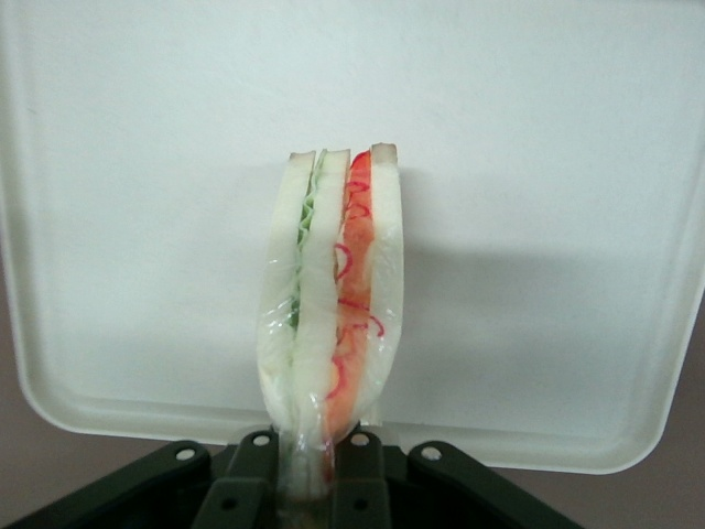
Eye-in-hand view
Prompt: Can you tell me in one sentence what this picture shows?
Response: A black gripper holds what looks like a wrapped sandwich with green and red-orange fillings over a white tray.

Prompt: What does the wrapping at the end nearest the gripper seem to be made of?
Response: It seems to be made of thin, clear plastic.

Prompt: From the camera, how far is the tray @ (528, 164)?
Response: Roughly 0.225 m

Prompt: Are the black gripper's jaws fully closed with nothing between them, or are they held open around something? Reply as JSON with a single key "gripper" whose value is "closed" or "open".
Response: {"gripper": "open"}

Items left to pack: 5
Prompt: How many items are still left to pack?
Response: There are 5 items left to pack.

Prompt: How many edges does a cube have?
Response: A cube has 12 edges.

